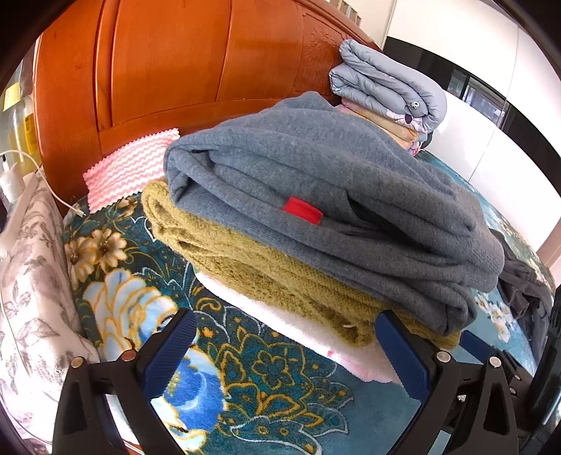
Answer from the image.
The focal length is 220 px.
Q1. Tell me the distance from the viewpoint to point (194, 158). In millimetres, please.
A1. It's about 122 millimetres away.

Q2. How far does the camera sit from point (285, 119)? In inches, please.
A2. 5.6 inches, roughly.

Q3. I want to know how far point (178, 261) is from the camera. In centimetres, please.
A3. Looks like 24.2 centimetres.

